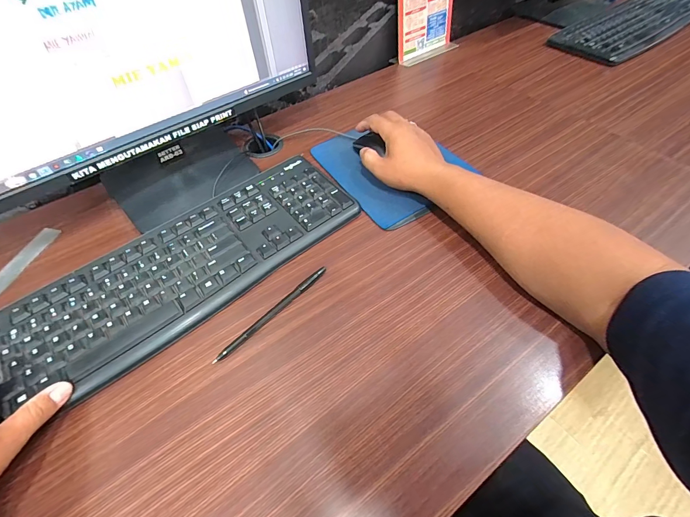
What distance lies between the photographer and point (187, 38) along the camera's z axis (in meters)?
0.40

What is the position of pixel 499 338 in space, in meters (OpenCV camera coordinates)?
(0.154, 0.080, 0.347)

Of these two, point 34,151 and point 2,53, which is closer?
point 2,53

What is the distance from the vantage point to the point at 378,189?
1.574 ft

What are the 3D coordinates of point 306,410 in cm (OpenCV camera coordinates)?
(-3.5, 13.8, 31.7)

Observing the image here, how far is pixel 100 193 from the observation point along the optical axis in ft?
1.69

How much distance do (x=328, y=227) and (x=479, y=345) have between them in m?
0.22

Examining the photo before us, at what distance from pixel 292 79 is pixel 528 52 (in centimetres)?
52.3

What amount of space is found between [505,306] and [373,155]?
0.811 feet

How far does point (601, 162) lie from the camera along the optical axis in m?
0.47

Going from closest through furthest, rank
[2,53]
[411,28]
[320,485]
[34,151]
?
1. [320,485]
2. [2,53]
3. [34,151]
4. [411,28]

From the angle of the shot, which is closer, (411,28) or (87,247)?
(87,247)

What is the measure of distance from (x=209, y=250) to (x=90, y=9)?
26.7 cm

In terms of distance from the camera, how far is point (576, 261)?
1.035 ft

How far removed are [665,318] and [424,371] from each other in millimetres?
191

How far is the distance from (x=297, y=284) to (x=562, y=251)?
0.877ft

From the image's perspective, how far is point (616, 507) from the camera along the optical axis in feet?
2.90

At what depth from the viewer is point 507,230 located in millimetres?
358

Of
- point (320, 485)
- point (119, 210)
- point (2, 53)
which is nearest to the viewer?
point (320, 485)

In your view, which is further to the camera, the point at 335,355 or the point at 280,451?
the point at 335,355

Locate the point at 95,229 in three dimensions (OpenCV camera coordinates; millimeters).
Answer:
(-342, -40, 463)

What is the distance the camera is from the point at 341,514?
10.64 inches

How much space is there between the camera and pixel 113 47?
0.36 metres
